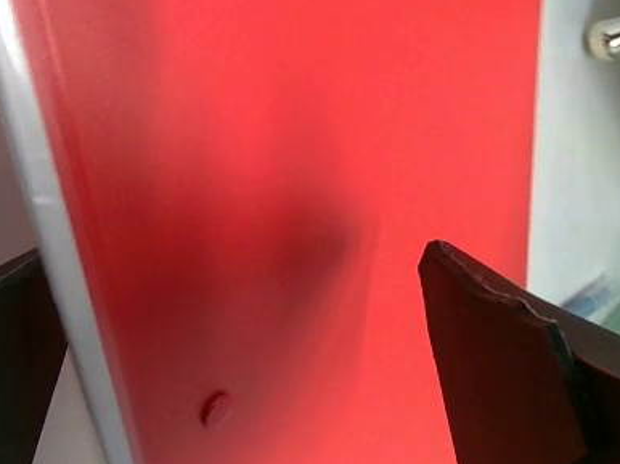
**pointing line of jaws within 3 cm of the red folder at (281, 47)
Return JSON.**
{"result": false}

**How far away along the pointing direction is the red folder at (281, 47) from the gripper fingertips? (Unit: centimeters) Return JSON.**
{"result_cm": 1.7}

